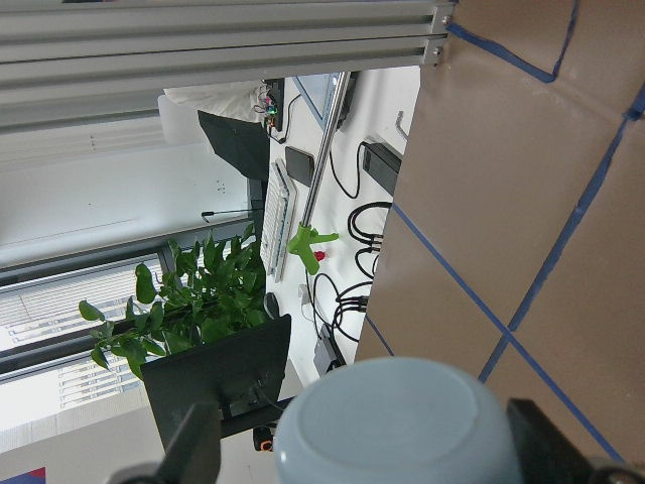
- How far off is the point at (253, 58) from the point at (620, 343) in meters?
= 0.385
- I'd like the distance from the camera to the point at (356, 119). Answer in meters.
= 0.832
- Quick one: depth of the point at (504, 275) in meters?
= 0.485
